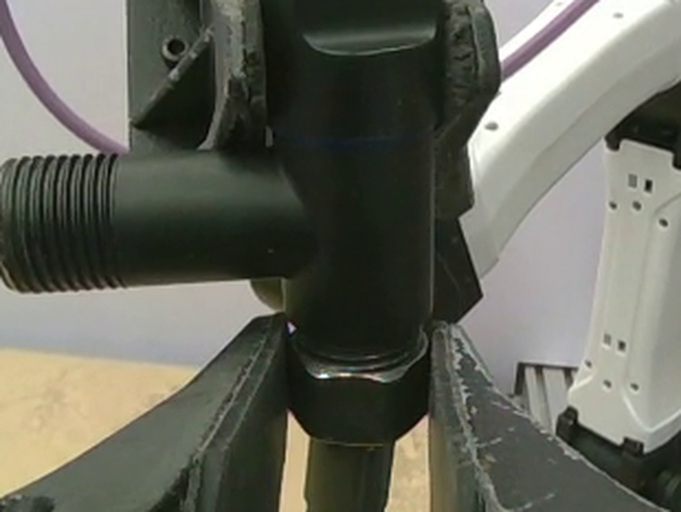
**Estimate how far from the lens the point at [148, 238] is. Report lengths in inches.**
4.6 inches

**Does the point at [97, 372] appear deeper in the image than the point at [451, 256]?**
yes

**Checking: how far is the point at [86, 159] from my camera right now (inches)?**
4.8 inches

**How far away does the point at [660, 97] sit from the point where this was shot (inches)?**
17.7 inches

